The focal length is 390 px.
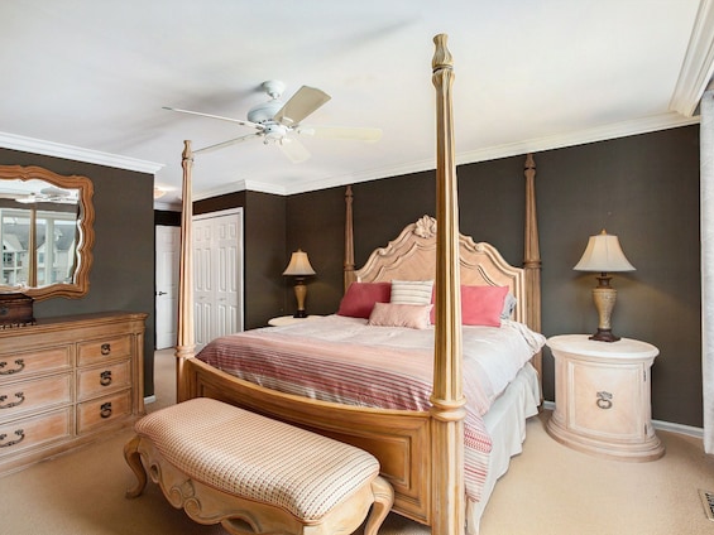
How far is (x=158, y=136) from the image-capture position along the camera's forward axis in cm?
310

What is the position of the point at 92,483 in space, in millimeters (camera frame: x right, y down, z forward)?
(-1626, 1333, 2320)

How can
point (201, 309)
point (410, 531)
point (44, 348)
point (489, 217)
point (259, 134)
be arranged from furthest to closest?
1. point (201, 309)
2. point (489, 217)
3. point (44, 348)
4. point (259, 134)
5. point (410, 531)

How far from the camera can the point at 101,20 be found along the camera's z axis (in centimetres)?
166

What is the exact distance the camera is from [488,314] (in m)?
3.13

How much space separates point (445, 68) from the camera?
61.0 inches

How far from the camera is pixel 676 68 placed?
7.38 feet

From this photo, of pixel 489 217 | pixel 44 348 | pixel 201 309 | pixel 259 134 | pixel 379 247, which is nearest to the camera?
pixel 259 134

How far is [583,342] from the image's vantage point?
9.53 feet

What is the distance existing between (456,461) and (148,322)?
3.49 meters

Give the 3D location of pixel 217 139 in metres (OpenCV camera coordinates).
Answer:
(-1.17, -1.07, 3.20)

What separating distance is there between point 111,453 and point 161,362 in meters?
2.72

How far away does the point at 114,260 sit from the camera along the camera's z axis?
11.9ft

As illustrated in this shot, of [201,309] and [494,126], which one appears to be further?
[201,309]

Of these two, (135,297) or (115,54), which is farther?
(135,297)

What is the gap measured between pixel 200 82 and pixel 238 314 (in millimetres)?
3242

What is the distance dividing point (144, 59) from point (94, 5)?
1.35 feet

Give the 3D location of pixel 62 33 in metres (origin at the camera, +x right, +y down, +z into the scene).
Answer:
(-1.36, -1.08, 1.74)

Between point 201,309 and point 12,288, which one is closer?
point 12,288

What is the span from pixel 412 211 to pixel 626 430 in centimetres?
260

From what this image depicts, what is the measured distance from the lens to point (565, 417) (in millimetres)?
2841

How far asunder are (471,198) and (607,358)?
6.02 ft

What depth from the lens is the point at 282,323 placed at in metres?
4.30
